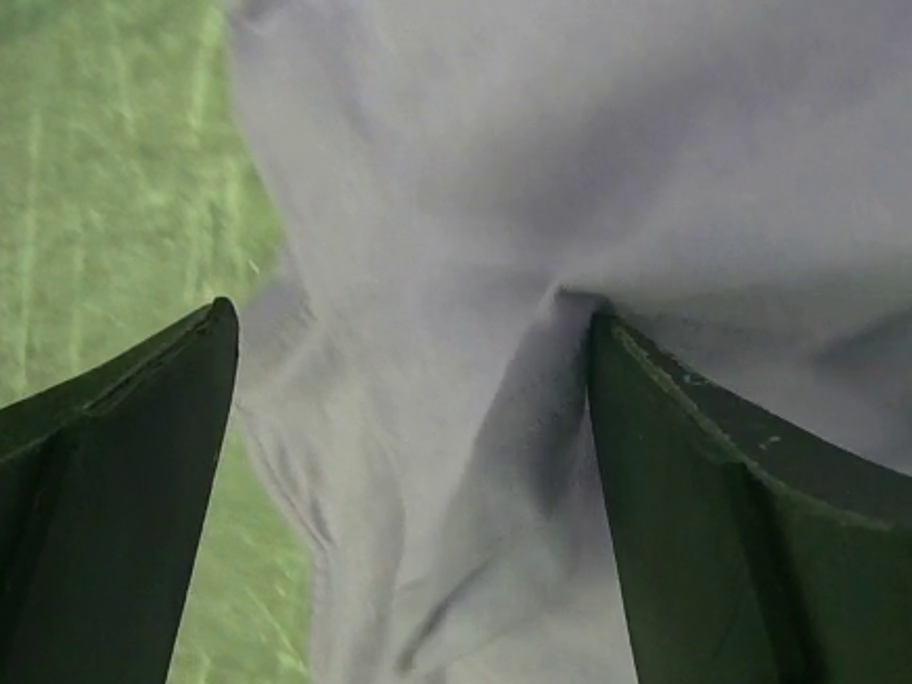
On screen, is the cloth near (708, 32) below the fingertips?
no

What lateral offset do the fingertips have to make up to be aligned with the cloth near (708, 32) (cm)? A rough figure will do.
5 cm right

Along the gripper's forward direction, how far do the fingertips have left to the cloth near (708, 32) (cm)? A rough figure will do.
about 4 cm

